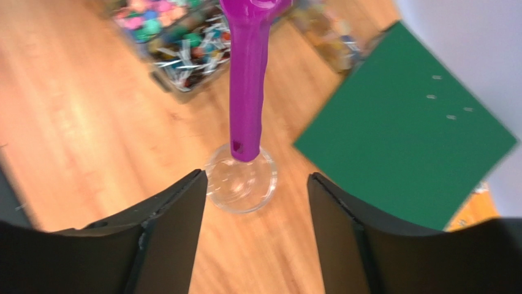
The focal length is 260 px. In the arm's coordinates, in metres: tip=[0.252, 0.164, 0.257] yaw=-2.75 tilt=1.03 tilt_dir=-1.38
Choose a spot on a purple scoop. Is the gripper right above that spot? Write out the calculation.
Purple scoop: pixel (250, 15)
Going straight down, the gripper lands at: (202, 177)
Gap right in the image: about -0.004 m
Gap up in the image: about 0.099 m
Image right, in the arm's axes = (cos(yaw), sin(yaw)) = (cos(-2.75), sin(-2.75)) = (-0.924, -0.382)
Image up, in the arm's axes = (-sin(yaw), cos(yaw)) = (0.382, -0.924)
Move = gap right * image right + gap up * image up = -0.004 * (-0.924, -0.382) + 0.099 * (0.382, -0.924) = (0.042, -0.090) m
Target = tip + move = (0.252, 0.164) + (0.042, -0.090) = (0.294, 0.074) m
Distance to move = sqrt(0.042^2 + (-0.090)^2) = 0.099 m
Lined up (within 0.02 m)? 0.099 >= 0.02, so no
